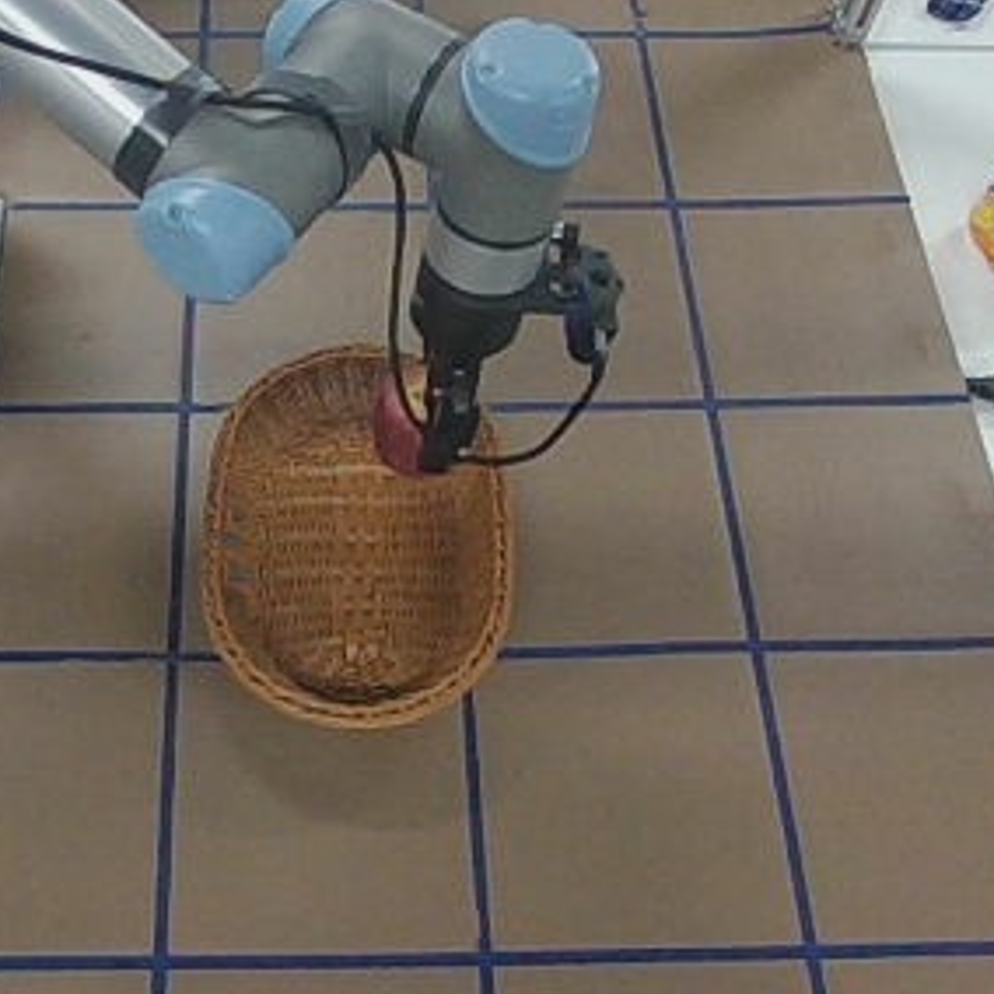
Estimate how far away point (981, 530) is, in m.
1.111
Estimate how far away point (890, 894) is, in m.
0.961
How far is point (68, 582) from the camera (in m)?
1.093
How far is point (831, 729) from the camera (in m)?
1.026
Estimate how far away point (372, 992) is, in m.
0.932
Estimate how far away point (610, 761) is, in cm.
101.1
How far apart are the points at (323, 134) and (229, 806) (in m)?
0.535
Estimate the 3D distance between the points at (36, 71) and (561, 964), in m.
0.705
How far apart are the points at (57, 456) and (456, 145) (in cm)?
57.6
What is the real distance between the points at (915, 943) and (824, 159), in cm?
76.4
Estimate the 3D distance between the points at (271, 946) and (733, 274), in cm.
75.6
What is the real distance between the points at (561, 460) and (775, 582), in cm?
20.6
